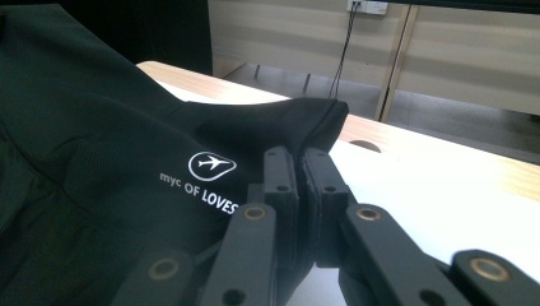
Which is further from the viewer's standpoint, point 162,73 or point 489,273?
point 162,73

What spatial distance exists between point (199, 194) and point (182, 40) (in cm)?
121.9

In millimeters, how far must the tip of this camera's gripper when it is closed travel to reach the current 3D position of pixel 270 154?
11

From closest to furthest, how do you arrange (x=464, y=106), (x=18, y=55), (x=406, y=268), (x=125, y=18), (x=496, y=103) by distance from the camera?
(x=406, y=268) → (x=18, y=55) → (x=125, y=18) → (x=496, y=103) → (x=464, y=106)

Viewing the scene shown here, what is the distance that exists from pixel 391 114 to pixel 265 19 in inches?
35.05

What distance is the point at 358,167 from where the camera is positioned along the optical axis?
321 mm

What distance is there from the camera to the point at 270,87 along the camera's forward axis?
1.761m

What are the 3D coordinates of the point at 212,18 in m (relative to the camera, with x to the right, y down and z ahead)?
(-0.331, -0.772, 1.588)

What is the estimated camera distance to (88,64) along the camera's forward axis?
221 millimetres

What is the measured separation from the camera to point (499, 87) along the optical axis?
1176 mm

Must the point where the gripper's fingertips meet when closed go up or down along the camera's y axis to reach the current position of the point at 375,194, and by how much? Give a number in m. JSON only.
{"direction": "down", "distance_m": 0.037}

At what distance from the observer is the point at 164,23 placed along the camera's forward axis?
3.662 ft

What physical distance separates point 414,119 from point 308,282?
160.0 centimetres

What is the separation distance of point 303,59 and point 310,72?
0.252 feet

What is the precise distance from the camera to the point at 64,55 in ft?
0.726

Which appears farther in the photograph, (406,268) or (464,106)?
(464,106)

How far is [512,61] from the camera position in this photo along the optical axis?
110.4cm

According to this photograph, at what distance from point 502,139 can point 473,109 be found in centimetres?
29.9

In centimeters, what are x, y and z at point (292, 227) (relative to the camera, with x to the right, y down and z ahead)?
(0.6, 2.1, 7.9)

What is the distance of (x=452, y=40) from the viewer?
1150 mm

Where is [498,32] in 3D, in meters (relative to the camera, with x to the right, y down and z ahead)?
(0.891, -0.467, 1.070)

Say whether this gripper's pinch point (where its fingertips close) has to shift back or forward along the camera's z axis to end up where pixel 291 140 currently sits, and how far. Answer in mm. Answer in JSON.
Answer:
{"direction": "forward", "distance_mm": 25}

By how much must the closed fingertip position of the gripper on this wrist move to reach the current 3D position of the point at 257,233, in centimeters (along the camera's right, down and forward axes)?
(-1.1, 1.2, -4.9)

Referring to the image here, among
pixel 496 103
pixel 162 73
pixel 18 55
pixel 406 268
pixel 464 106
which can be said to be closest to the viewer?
pixel 406 268

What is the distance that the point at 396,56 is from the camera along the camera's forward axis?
127.7 centimetres

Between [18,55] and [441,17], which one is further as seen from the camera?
[441,17]

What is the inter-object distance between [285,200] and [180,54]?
50.54 inches
